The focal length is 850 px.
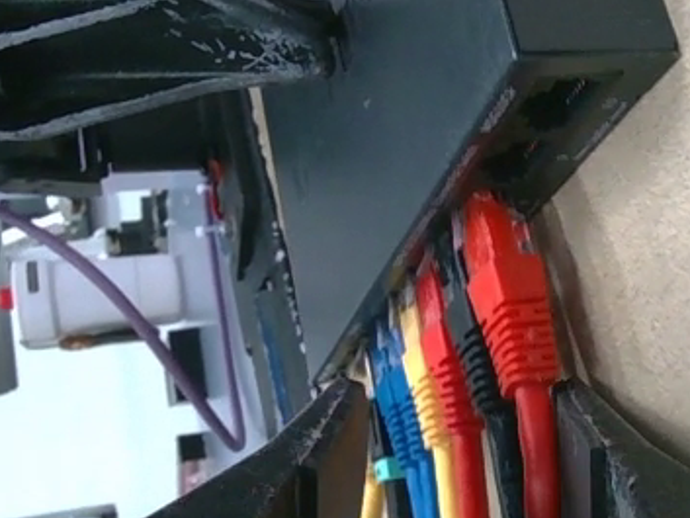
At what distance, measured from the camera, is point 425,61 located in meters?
0.135

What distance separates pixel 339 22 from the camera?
0.596 ft

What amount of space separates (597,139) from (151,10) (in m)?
0.096

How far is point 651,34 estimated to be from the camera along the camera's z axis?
0.111m

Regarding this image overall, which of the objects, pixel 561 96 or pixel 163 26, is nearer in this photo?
pixel 561 96

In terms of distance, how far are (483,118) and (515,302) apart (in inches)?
1.30

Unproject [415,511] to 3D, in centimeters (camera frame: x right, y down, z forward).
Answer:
(1.6, 5.7, 18.8)

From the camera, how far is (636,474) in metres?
0.093

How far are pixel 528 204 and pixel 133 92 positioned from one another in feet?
0.317

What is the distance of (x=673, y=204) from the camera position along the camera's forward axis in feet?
0.379

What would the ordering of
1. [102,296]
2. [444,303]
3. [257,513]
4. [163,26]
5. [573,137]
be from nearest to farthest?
[257,513] < [573,137] < [444,303] < [163,26] < [102,296]

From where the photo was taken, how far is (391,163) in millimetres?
156

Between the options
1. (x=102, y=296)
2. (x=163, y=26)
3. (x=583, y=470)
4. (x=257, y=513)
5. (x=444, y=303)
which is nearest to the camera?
(x=257, y=513)

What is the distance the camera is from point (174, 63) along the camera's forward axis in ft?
0.628

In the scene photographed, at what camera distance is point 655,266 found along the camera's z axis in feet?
0.397

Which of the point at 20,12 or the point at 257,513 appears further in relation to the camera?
the point at 20,12

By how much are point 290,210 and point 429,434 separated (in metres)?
0.103

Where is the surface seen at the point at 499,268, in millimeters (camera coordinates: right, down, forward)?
(25, 2, 136)

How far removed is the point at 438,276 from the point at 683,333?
2.14 inches

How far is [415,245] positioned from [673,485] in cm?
7.6

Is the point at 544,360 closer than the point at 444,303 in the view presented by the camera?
Yes

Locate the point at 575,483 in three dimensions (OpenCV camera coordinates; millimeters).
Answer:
(33, 32, 117)

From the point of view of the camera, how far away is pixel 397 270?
16.9cm
